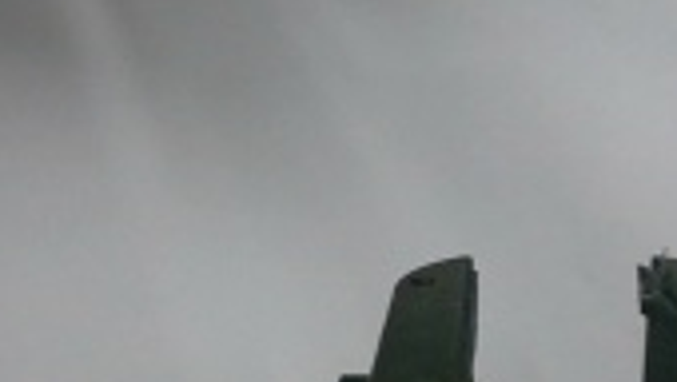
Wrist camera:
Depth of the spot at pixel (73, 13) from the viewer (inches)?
9.4 in

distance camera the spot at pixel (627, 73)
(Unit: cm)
20.1 cm

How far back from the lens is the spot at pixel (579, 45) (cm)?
20.9 cm

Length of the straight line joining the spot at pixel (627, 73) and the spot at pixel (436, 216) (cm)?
6.2 cm

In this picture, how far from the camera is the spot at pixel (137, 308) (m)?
0.176 m

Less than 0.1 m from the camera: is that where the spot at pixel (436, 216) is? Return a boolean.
false

